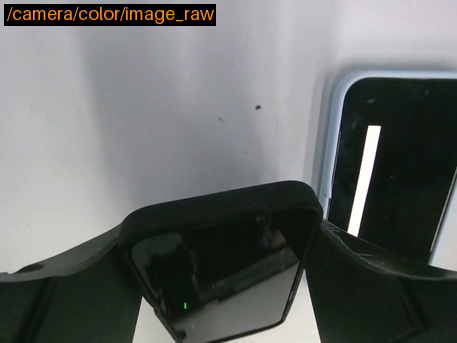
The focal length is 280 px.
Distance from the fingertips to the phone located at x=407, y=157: 101 mm.
